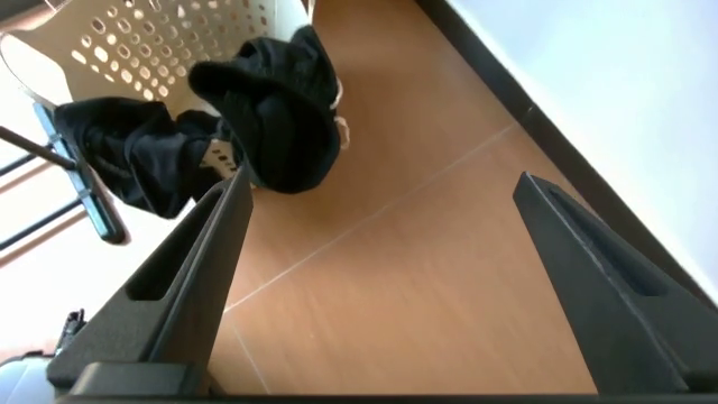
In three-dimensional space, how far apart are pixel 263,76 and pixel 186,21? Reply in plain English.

approx 38.9 cm

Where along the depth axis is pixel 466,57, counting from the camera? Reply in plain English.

Looks like 97.2 cm.

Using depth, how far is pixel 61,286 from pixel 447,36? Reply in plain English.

111.5 cm

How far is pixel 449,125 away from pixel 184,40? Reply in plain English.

Looks like 64.5 cm.

